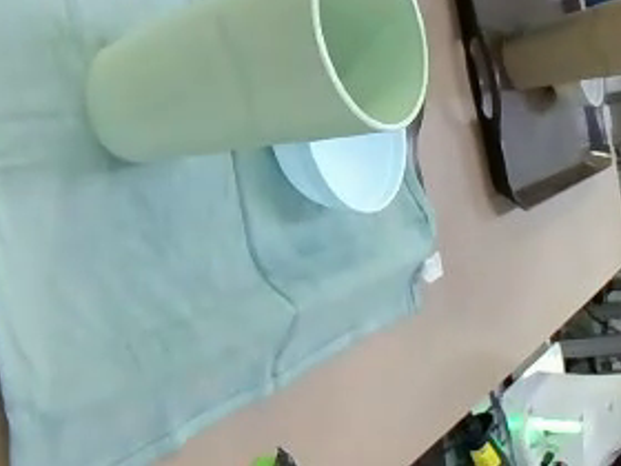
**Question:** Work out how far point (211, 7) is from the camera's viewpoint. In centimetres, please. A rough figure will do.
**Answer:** 33cm

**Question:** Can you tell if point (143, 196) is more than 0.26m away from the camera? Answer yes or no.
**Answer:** yes

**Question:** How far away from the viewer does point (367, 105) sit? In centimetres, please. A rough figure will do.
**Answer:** 37cm

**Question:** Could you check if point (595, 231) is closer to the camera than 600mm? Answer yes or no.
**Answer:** no

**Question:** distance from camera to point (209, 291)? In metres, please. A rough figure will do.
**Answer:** 0.45m

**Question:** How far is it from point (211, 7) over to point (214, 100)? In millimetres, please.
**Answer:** 39mm

